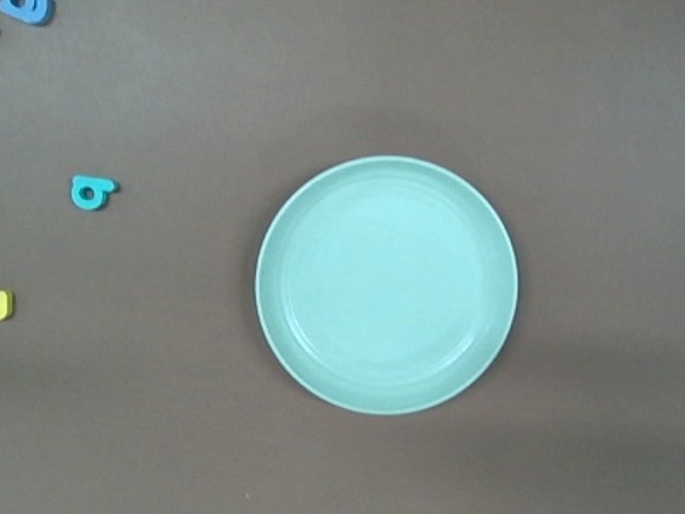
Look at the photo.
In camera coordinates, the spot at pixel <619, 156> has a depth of 506 mm.
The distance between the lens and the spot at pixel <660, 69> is 497 mm.
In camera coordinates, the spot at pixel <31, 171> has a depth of 525 mm.
